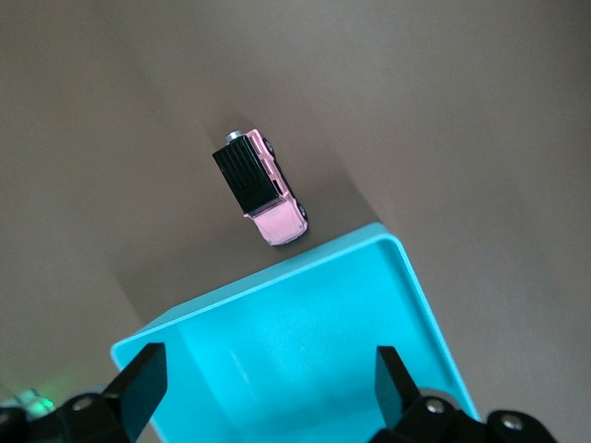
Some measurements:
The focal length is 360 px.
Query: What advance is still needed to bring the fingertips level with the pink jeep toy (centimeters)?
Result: 20.8 cm
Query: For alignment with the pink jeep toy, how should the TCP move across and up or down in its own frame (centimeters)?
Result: left 3.8 cm, up 9.8 cm
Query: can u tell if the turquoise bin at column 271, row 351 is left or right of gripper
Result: left
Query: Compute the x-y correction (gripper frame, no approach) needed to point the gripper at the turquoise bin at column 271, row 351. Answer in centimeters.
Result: left 1.9 cm, down 13.3 cm
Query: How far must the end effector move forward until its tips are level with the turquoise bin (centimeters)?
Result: 27.0 cm
